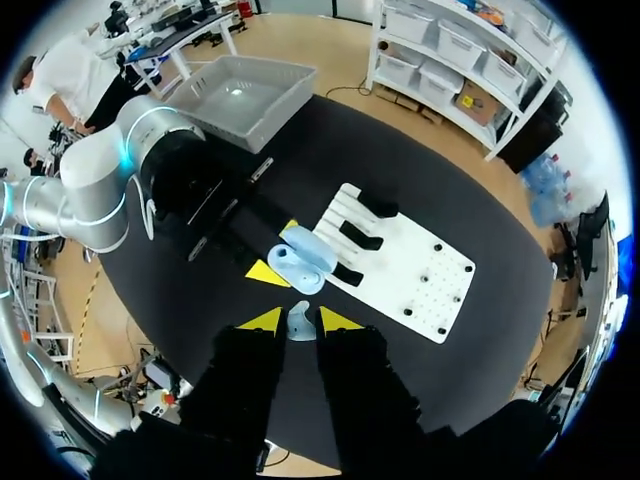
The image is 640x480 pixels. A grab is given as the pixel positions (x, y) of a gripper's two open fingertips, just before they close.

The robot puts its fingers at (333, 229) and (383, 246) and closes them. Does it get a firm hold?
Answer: Yes

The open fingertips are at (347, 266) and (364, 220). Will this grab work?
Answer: No

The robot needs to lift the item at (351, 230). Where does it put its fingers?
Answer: [[352, 250], [364, 227]]

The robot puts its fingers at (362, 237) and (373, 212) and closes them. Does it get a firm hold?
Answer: No

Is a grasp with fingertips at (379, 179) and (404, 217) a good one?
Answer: No

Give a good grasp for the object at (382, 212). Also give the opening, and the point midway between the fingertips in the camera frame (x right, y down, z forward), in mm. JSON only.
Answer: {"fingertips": [[369, 220], [380, 197]], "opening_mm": 47, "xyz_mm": [109, -40, 330]}

